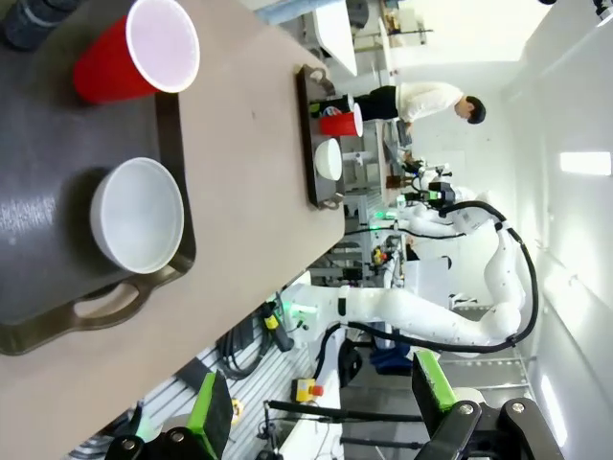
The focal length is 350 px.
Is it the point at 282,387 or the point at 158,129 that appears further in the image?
the point at 282,387

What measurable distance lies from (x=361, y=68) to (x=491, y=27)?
1748mm

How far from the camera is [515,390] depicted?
3.711m

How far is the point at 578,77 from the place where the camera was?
2.368 m

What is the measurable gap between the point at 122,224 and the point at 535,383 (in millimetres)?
5024

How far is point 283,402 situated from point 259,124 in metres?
0.641

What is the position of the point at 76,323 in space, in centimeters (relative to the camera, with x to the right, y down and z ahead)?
(-21.1, 8.1, 27.6)

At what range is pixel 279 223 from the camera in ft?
2.403

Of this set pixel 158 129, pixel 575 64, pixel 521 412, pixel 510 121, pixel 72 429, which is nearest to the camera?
pixel 521 412

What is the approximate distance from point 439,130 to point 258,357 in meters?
4.060

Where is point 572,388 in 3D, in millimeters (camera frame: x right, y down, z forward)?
(3007, 1662, 2700)

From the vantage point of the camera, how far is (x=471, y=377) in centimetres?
402.4

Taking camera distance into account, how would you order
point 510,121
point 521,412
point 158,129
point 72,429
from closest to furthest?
point 521,412 < point 72,429 < point 158,129 < point 510,121

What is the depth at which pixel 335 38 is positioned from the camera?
117.4cm

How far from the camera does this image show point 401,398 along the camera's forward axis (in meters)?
3.418

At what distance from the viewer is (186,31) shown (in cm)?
28.8

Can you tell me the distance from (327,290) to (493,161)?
4.047 m

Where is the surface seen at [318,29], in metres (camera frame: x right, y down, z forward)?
(0.062, -0.673, 0.985)

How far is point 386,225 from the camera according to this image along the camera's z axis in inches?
100.62

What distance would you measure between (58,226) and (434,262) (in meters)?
2.658

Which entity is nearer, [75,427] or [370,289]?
[75,427]

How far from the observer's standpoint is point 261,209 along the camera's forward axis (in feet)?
2.177

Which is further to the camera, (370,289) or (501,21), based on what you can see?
(501,21)
